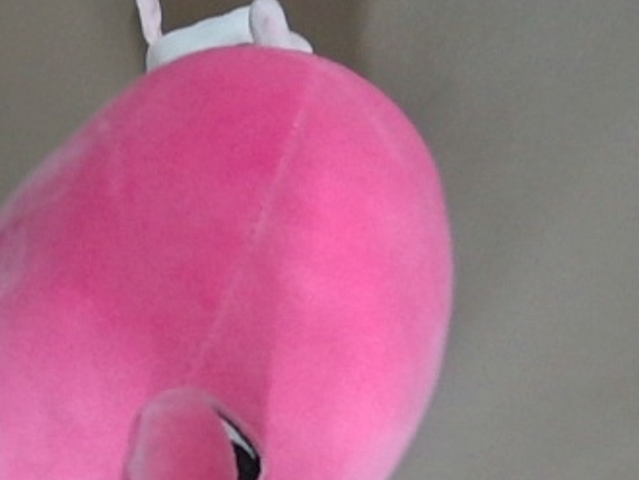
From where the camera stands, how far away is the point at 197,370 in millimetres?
194

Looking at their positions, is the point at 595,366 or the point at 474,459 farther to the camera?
the point at 474,459

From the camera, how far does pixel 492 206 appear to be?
1.673ft

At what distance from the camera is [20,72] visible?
0.480 m

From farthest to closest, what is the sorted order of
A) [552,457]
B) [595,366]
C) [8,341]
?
1. [552,457]
2. [595,366]
3. [8,341]

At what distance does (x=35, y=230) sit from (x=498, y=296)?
394 millimetres

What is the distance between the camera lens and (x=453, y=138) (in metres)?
0.489

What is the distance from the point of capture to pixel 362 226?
225 mm

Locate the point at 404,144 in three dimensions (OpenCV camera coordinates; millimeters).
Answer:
(30, -34, 283)

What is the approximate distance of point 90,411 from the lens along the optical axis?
18.2cm

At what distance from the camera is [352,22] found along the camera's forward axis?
461mm

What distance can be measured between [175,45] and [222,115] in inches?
8.30

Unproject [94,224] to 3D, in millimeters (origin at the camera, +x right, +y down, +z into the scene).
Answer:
(-64, -4, 211)

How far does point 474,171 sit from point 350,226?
11.57 inches

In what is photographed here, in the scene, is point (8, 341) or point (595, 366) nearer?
point (8, 341)

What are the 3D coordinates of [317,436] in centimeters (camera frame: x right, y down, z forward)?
(-0.1, 4.8, 18.3)

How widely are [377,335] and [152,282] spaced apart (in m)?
0.064

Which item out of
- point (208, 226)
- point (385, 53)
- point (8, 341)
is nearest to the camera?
point (8, 341)

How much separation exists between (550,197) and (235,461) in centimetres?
38.0

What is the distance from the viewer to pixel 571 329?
549 millimetres

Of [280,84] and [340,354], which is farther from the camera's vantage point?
[280,84]

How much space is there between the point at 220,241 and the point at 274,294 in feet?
0.074

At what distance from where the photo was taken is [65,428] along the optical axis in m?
0.178
